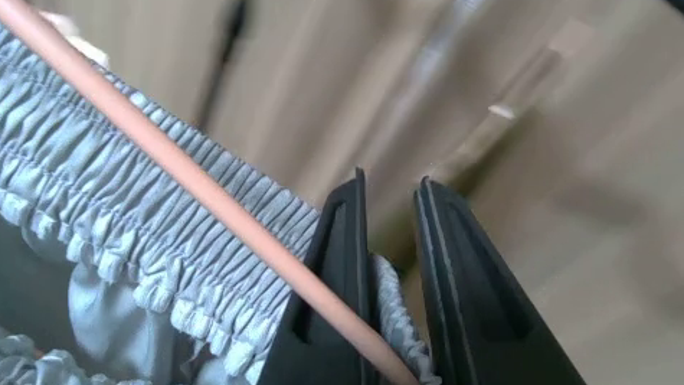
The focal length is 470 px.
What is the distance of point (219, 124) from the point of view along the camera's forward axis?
38.82 inches

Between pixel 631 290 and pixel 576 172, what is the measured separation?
7.08 inches

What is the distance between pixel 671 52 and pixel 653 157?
11.9 cm

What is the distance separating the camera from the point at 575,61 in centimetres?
52.7

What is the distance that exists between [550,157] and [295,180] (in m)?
0.494

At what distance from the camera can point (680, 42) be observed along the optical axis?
460 millimetres

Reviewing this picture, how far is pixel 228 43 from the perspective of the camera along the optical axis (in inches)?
33.49

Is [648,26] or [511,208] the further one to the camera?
[511,208]

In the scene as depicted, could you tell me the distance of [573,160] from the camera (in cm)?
58.1

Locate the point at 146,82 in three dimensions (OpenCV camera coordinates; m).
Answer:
(-0.447, -0.248, 1.092)

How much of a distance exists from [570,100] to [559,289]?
283 millimetres

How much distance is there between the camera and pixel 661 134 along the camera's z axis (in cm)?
50.9

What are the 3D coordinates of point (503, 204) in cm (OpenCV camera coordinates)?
(23.3, 1.7, 67.2)

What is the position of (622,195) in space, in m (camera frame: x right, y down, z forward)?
(0.345, 0.004, 0.562)

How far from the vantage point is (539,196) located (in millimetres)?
630

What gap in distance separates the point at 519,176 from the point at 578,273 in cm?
16.2

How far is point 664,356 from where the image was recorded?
610 millimetres

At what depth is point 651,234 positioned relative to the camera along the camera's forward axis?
0.559 meters

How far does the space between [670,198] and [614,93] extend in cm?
14.2
